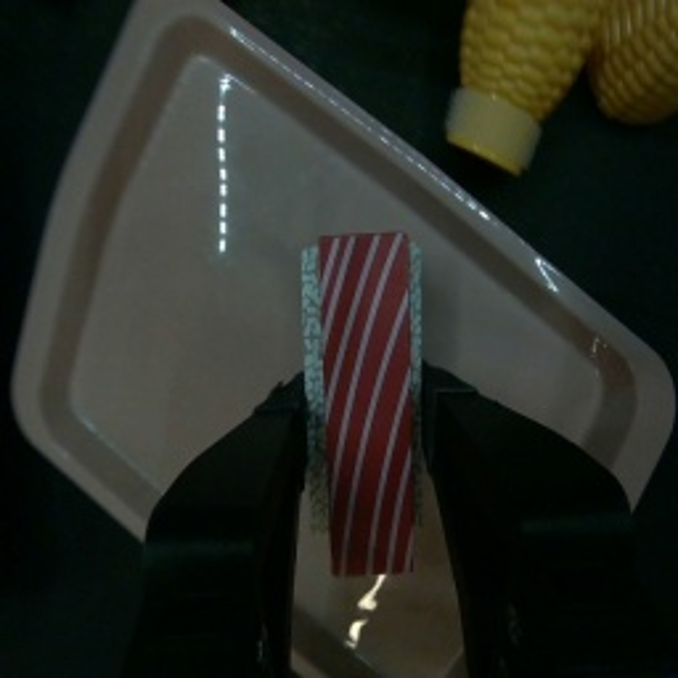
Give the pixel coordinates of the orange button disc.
no orange button disc visible
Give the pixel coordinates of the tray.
186,239
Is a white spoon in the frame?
nope
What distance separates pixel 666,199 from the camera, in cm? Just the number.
13.9
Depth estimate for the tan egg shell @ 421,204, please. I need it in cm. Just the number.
no tan egg shell visible
